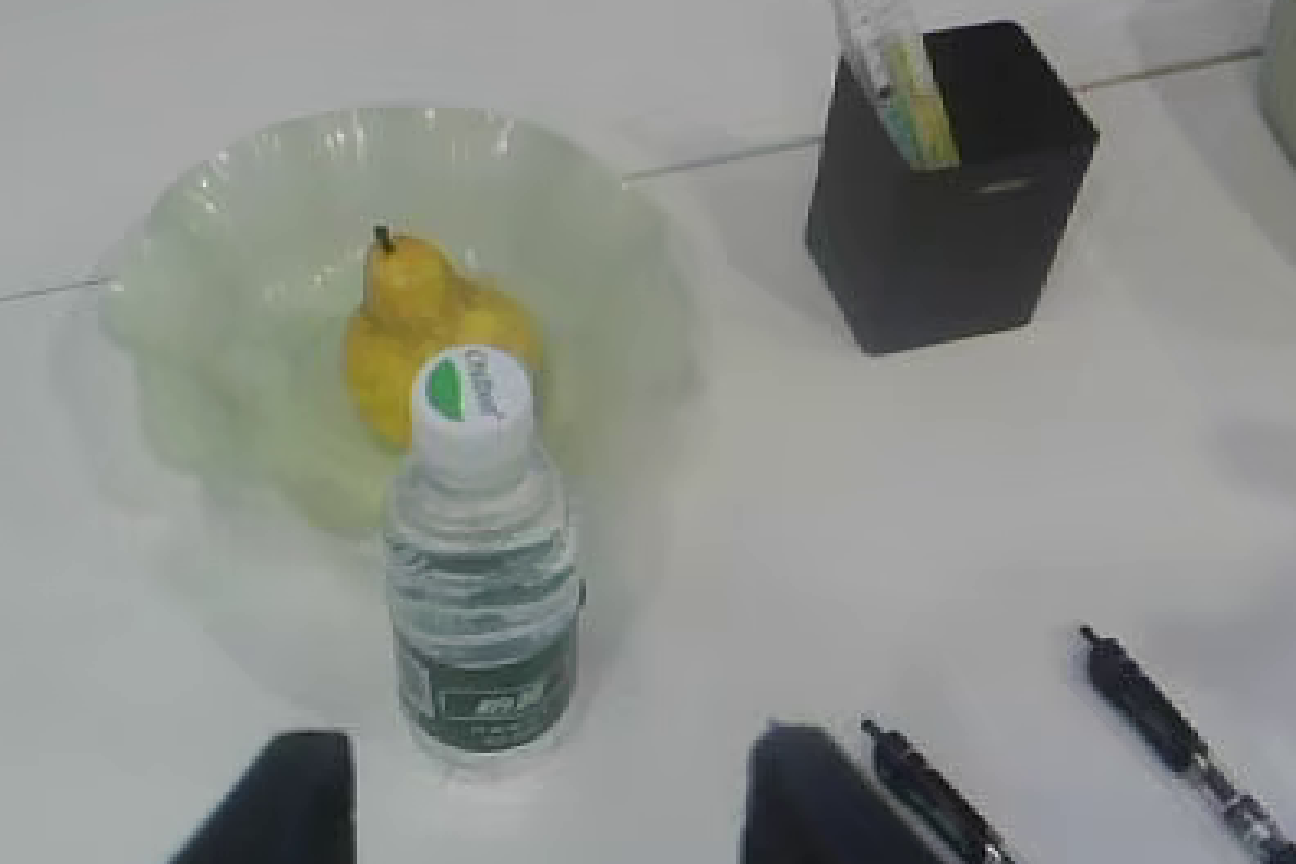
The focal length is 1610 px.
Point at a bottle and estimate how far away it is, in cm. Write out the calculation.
Pixel: (486, 587)
Opposite edges: (388, 565), (573, 542)
Size in pixels = sqrt((573 - 388)**2 + (565 - 542)**2) = 186 px
Real size ~ 5.3 cm
Distance = focal length * real size / size in pixels = 1610 * 5.3 / 186 = 45.9 cm
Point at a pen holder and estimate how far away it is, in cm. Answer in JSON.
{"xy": [927, 253], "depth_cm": 60.6}
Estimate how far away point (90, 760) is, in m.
0.54
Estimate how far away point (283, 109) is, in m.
0.75
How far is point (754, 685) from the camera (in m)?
0.56
